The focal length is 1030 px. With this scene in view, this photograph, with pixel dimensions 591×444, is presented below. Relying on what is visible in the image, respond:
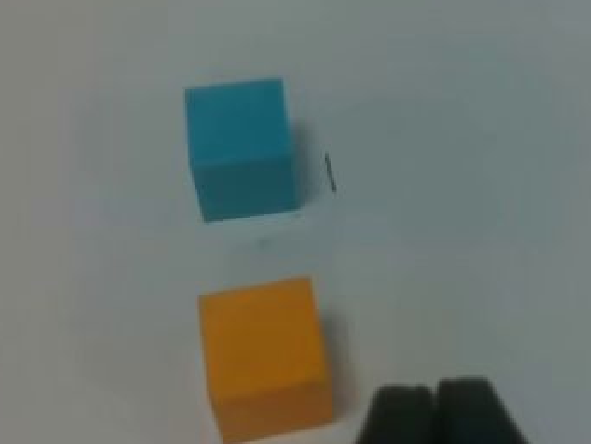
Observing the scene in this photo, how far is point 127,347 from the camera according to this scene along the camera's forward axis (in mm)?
405

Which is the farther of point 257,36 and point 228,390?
point 257,36

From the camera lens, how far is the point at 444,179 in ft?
1.445

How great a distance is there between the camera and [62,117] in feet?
1.555

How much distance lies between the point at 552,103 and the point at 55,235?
0.224m

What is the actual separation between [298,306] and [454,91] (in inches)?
6.10

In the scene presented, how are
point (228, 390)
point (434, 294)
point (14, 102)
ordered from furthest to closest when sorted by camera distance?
point (14, 102)
point (434, 294)
point (228, 390)

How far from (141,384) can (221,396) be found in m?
0.057

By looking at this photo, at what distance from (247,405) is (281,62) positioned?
0.189 metres

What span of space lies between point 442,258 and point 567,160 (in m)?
0.076

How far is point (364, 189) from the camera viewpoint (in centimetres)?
44.1

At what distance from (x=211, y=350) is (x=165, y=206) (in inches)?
4.03

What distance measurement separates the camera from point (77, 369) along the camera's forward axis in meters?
0.401

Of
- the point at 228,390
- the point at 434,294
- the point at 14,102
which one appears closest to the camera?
the point at 228,390

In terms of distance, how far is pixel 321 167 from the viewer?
0.449m

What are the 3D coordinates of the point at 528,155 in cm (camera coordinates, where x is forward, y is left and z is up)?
(44.4, -10.2, 2.9)

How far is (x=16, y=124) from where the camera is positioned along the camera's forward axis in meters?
0.473

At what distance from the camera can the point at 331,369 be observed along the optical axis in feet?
1.291

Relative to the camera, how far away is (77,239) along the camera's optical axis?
17.12 inches

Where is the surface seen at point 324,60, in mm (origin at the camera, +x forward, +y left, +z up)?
(484, -14, 76)

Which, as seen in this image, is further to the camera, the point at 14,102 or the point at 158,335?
the point at 14,102

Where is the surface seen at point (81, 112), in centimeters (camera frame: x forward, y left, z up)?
(47.4, 9.6, 5.0)

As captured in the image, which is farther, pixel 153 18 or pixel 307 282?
pixel 153 18
